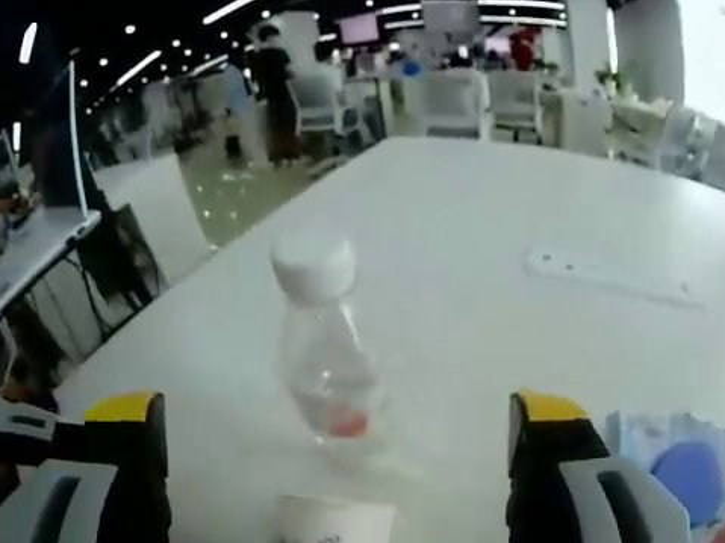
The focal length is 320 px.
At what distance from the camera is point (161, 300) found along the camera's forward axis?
15.95 inches

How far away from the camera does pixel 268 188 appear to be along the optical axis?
3.23 metres

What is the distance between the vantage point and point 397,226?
1.610ft

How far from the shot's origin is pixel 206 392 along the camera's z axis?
10.71 inches

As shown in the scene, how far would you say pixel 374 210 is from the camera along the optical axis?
1.794ft

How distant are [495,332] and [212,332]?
31.0 centimetres

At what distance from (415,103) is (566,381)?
2.36 metres

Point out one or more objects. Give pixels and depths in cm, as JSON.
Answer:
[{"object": "bench", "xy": [569, 204], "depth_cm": 48.6}, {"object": "bottle", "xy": [326, 360], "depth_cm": 14.0}]

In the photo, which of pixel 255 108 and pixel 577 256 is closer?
pixel 577 256

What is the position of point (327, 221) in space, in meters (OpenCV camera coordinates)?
(-0.058, -0.084, 0.537)

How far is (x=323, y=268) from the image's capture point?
11.6cm

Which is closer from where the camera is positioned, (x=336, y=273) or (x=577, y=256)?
(x=336, y=273)

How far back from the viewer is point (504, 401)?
0.23m

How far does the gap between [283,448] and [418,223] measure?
0.38m

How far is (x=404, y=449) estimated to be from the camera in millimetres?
216

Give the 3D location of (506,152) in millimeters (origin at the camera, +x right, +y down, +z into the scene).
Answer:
(389, -312, 756)

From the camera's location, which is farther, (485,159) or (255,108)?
(255,108)

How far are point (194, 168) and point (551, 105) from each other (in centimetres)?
439.9
